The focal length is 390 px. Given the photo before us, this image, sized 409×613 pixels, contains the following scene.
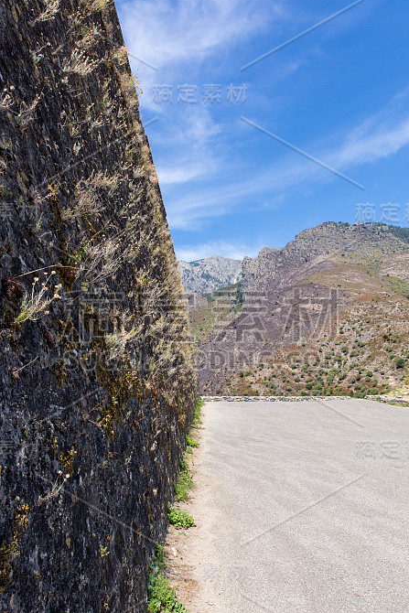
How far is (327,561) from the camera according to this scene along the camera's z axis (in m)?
5.43

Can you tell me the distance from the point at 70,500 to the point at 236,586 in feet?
12.2

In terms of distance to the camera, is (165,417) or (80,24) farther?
(165,417)

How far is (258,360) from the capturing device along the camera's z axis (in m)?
70.7

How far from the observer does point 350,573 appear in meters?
5.13

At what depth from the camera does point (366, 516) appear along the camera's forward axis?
23.0 ft

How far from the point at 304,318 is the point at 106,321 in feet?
259

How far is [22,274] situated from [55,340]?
54cm

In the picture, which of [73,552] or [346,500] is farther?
[346,500]

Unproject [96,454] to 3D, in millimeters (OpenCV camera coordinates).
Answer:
(-897, 1230, 3119)

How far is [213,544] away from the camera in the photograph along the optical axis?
611 cm

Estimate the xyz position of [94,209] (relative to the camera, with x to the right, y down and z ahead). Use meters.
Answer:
(-1.14, -1.00, 4.05)

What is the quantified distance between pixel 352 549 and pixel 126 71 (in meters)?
9.18

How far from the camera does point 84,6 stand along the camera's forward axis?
5.07 metres

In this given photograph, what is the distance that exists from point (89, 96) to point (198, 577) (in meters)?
6.42

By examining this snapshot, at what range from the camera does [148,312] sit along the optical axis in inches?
244

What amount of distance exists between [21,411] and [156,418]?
14.3 feet

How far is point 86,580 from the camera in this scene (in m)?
2.53

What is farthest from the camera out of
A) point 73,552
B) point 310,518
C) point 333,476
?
point 333,476

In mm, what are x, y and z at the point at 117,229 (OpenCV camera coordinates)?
(-1139, -1000, 5101)

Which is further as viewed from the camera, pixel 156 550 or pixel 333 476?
pixel 333 476

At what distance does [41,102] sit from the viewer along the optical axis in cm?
314

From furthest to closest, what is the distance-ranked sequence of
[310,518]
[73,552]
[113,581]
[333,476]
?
[333,476], [310,518], [113,581], [73,552]
